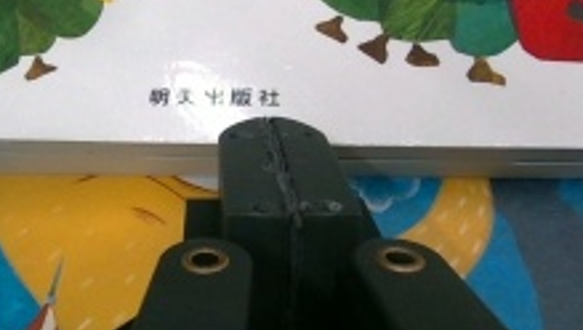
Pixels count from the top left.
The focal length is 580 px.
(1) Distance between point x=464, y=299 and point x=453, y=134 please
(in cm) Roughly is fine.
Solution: 4 centimeters.
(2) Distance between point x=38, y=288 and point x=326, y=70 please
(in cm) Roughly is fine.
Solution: 7 centimeters.
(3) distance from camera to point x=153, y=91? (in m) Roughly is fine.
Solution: 0.10 meters.
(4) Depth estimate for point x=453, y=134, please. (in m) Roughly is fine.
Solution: 0.09 meters.
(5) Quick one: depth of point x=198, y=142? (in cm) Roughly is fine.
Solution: 9 centimeters.
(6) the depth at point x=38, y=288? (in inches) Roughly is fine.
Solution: 4 inches.
